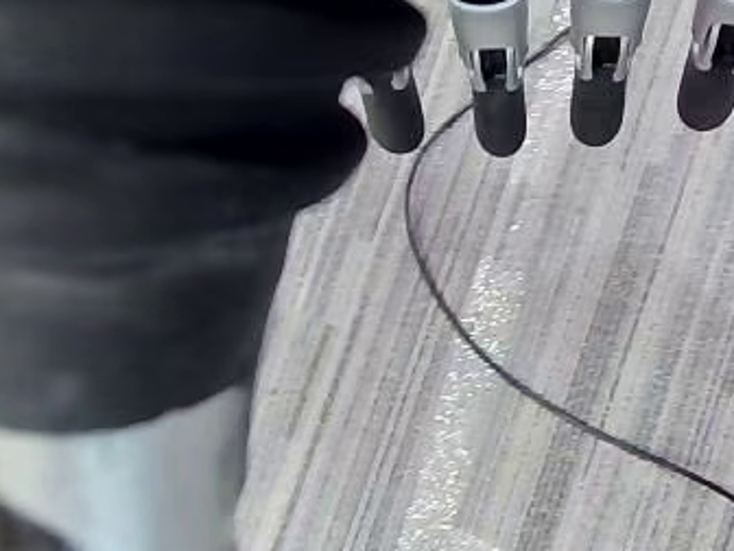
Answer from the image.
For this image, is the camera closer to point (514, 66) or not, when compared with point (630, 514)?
Yes.
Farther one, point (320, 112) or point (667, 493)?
Point (667, 493).
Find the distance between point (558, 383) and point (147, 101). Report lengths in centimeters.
60.1 cm.
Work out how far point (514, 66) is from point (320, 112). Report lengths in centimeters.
10.2 cm.
